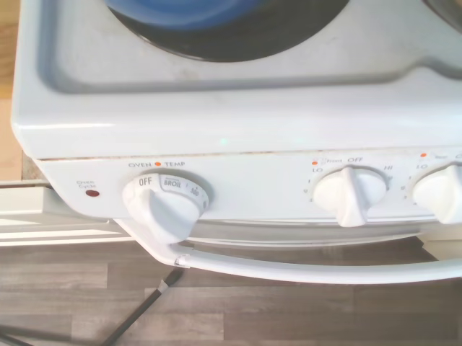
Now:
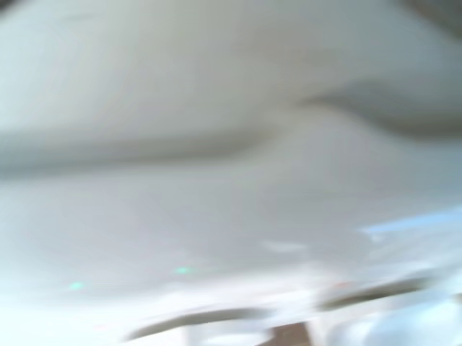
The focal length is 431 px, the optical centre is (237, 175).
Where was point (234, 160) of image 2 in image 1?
[376, 86]
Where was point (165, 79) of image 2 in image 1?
[351, 59]
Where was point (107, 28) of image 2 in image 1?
[332, 42]
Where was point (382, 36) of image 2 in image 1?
[437, 43]
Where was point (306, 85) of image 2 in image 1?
[405, 61]
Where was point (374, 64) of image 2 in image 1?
[433, 54]
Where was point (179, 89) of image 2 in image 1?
[356, 62]
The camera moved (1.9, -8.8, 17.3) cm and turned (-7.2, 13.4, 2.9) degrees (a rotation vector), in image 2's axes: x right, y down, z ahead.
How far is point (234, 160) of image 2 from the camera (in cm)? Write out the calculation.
Same point in image 1: (376, 86)
Lens distortion: small
Corrected for the turn = (376, 86) rotated by (7.2, -13.4, -2.9) degrees = (268, 29)
Disparity in y = 29 - 160 = -131 px
Pixels from centre = 29 - 175 = -146 px
Depth = (focal length × move down - pixels from centre × move ahead) / disparity = (431 × (-8.8) - (-146) × 17.3) / (-131) = (-3792.8 - (-2525.8)) / (-131) = -1267 / (-131) = 9.7 cm
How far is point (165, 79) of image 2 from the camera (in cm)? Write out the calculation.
Same point in image 1: (351, 59)
Lens distortion: small
Corrected for the turn = (351, 59) rotated by (7.2, -13.4, -2.9) degrees = (243, 0)
Disparity in y = 0 - 79 = -79 px
Pixels from centre = 0 - 175 = -175 px
Depth = (focal length × move down - pixels from centre × move ahead) / disparity = (431 × (-8.8) - (-175) × 17.3) / (-79) = (-3792.8 - (-3027.5)) / (-79) = -765.3 / (-79) = 9.7 cm
